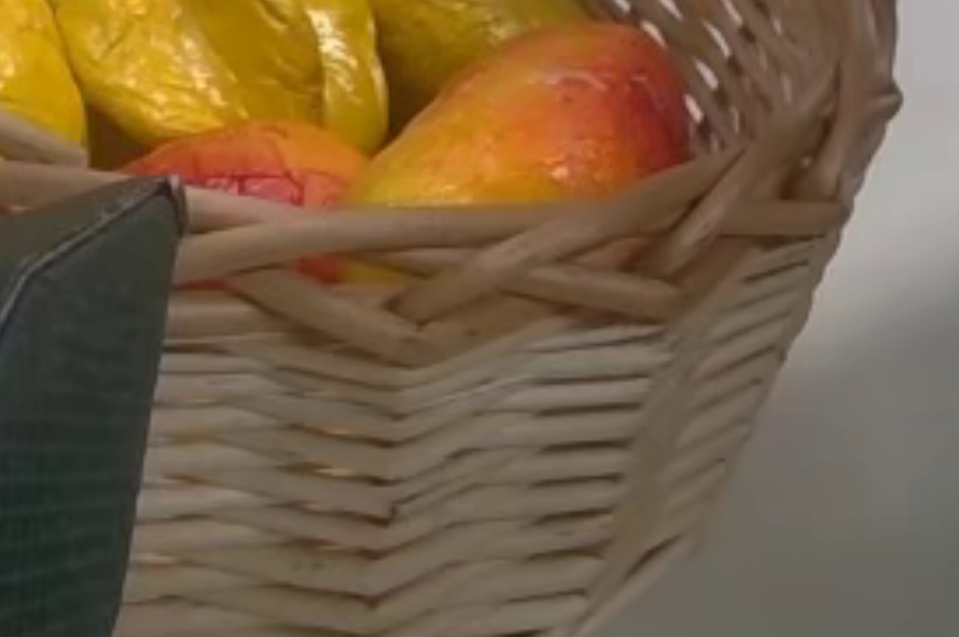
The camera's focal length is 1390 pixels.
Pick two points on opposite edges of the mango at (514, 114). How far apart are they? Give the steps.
Physical span ≈ 4.8 cm
Endpoints: (413, 120), (686, 105)
Span in pixels = √((686 − 413)² + (120 − 105)²) = 273 px
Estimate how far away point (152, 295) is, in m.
0.10
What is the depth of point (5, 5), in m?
0.26
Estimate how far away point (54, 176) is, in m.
0.14
